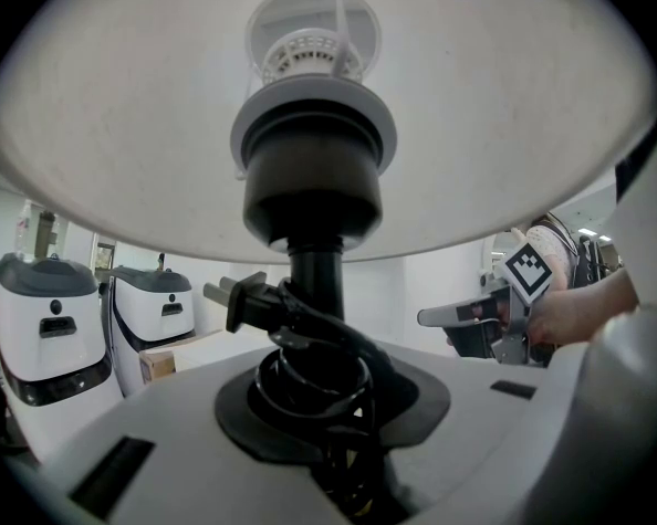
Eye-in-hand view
Query: Between the spot at column 461, row 249 and the spot at column 185, row 296, what's the distance?
A: 1122 mm
B: 6413 mm
C: 2006 mm
D: 3587 mm
Result: C
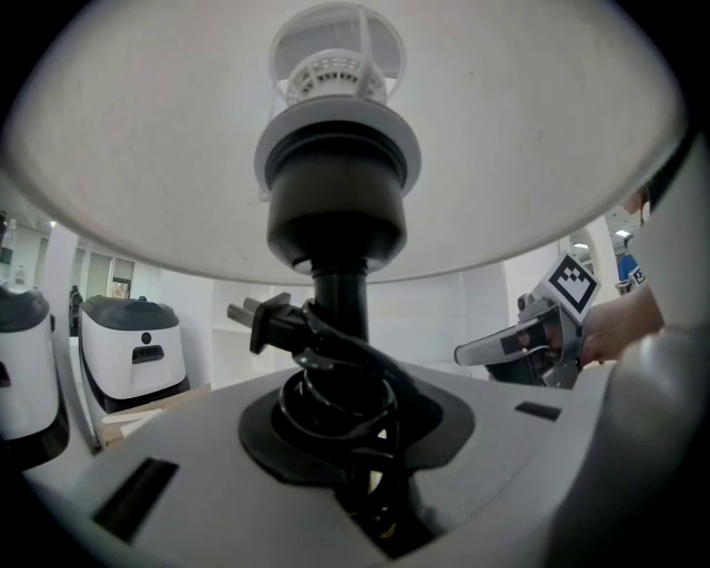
Query: Between the spot at column 199, row 290 and the spot at column 450, row 279, what's the distance?
A: 1980 mm
B: 2967 mm
C: 4446 mm
D: 1322 mm
Result: D
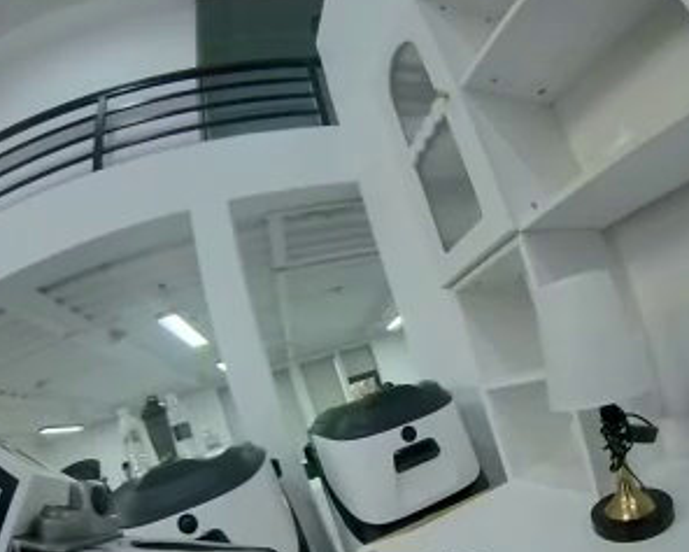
Query: Between the spot at column 680, row 546 and the spot at column 208, row 119, what's the distance?
A: 3166 mm
B: 5457 mm
Result: A
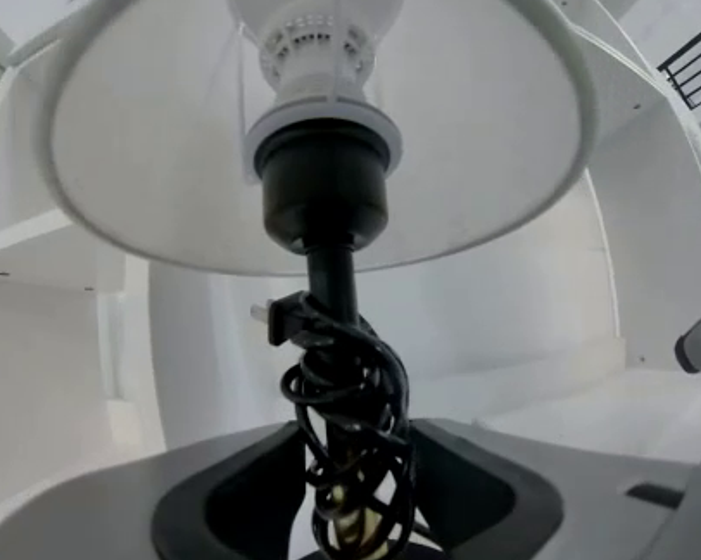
Query: Between the spot at column 582, row 244 and the spot at column 118, row 268, what's the distance?
A: 1693 mm
B: 852 mm
Result: B
